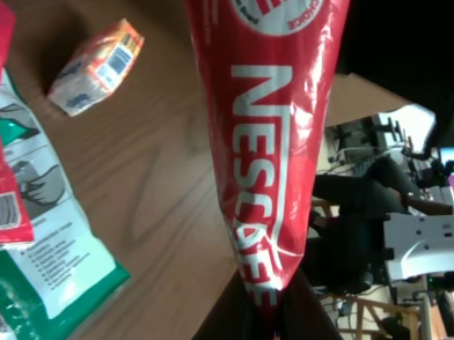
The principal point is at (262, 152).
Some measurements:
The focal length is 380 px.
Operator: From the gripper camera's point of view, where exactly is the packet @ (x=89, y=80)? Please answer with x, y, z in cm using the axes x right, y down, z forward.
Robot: (-12.3, -5.1, 26.4)
